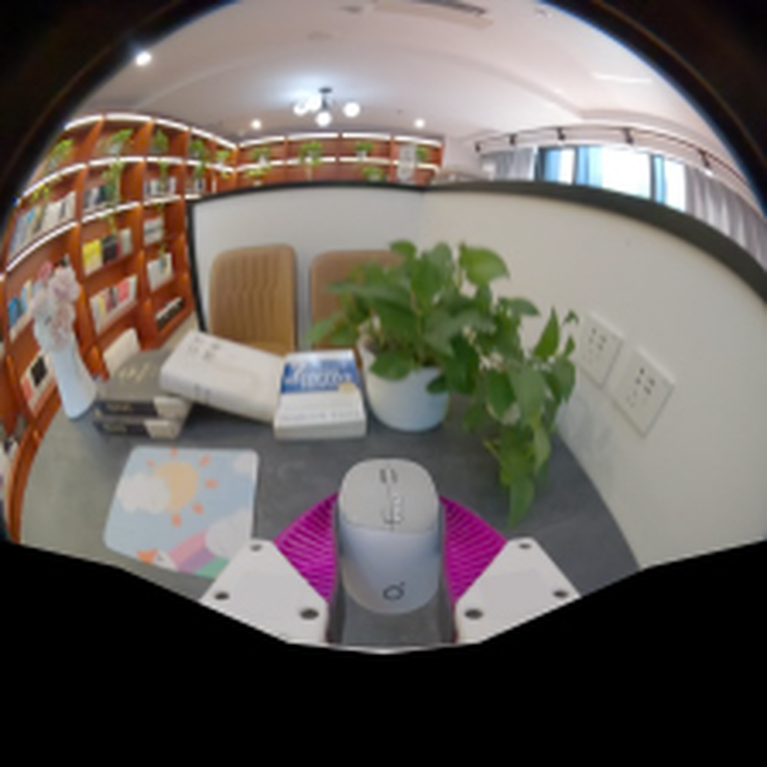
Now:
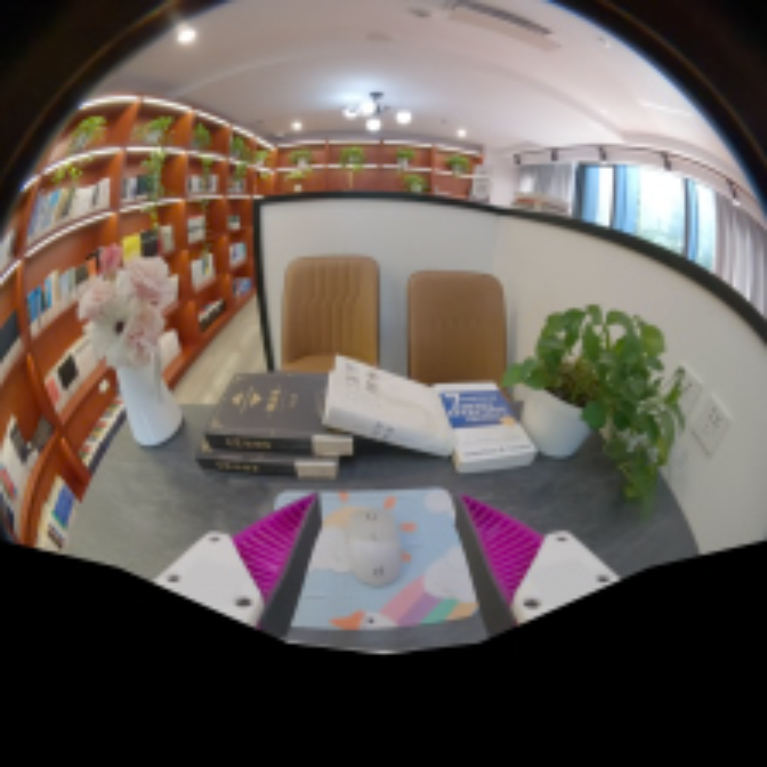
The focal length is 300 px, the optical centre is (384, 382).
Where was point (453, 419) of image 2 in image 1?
[287, 385]
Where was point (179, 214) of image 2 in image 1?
[137, 217]
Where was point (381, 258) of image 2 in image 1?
[301, 245]
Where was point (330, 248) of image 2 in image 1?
[254, 239]
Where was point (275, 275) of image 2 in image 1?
[206, 269]
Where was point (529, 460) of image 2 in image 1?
[361, 430]
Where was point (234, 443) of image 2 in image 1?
[111, 407]
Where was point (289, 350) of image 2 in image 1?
hidden
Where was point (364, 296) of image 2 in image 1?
[282, 282]
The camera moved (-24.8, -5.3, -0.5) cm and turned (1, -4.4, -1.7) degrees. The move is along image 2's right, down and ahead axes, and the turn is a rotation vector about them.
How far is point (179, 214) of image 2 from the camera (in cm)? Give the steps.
Match in image 1: (137, 217)
Lens distortion: too large to triangulate
Depth by eye ≈ 161.3 cm
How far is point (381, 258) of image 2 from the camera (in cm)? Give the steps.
Match in image 1: (301, 245)
Lens distortion: too large to triangulate
Depth by eye ≈ 128.8 cm
